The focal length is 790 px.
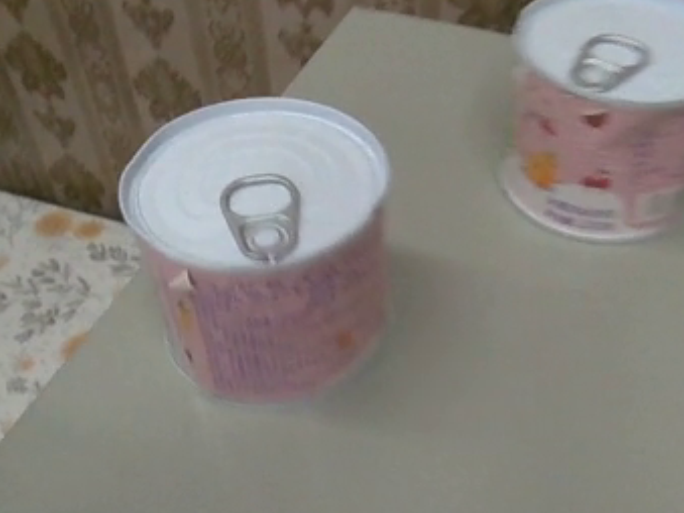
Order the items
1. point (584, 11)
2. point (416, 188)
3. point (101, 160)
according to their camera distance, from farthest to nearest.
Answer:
point (101, 160)
point (416, 188)
point (584, 11)

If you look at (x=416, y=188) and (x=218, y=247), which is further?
(x=416, y=188)

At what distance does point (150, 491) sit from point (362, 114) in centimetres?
19.0

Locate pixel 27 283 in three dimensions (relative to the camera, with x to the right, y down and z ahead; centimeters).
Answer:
(-30.5, 2.7, 77.9)

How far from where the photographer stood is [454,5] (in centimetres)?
55.0

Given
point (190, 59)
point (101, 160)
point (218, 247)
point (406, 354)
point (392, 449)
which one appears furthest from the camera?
point (101, 160)

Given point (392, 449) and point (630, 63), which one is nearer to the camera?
point (392, 449)

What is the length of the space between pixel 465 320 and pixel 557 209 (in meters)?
0.056

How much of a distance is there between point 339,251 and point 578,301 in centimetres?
10.1

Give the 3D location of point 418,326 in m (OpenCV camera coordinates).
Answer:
(0.026, 0.023, 0.263)

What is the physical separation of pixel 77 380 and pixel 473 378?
12.6 cm

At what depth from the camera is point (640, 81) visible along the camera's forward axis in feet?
0.826

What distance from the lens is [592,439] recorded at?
0.228 m

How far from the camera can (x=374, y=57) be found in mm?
380

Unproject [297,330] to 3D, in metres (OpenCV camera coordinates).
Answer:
(-0.012, 0.021, 0.221)

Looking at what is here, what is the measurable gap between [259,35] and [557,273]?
0.422 metres

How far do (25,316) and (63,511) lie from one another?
0.570 meters

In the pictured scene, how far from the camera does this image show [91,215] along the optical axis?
0.847m

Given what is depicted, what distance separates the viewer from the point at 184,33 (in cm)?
66.1

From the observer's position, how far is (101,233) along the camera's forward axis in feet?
2.704

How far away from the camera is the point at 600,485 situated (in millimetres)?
217

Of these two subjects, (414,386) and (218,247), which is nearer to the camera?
(218,247)

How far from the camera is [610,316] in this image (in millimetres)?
261
